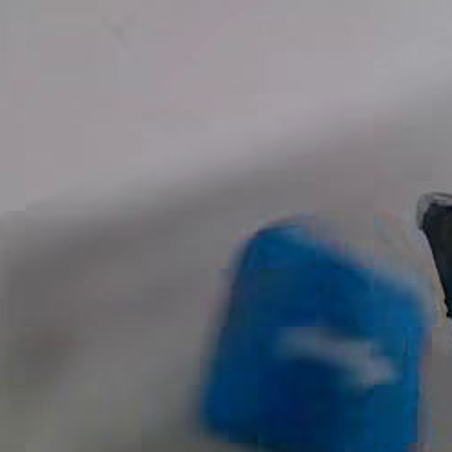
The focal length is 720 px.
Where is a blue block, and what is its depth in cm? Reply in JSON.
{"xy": [313, 373], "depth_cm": 10.0}
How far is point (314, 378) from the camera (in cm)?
9.9
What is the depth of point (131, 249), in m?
0.117
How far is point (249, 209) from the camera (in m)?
0.121
